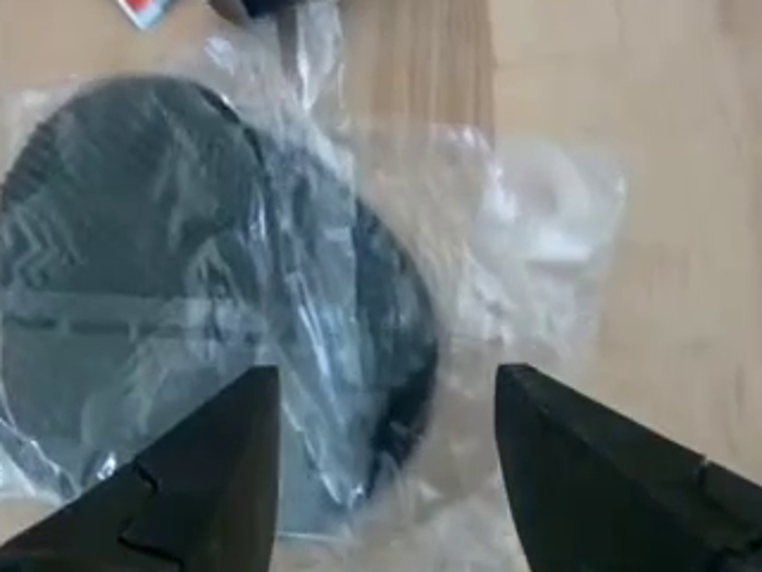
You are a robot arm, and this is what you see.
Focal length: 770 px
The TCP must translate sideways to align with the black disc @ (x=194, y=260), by 0.034 m left.
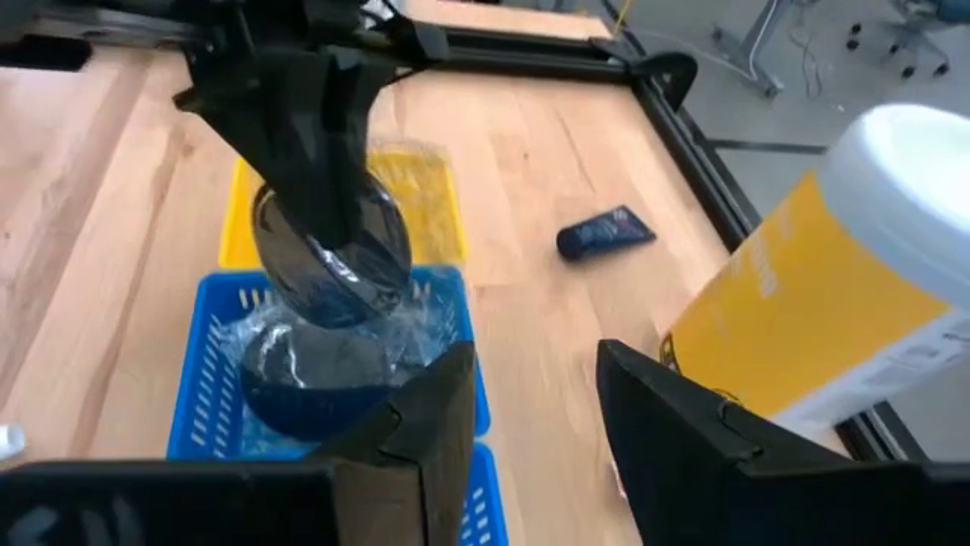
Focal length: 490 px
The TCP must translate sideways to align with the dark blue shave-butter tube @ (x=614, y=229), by 0.102 m right.
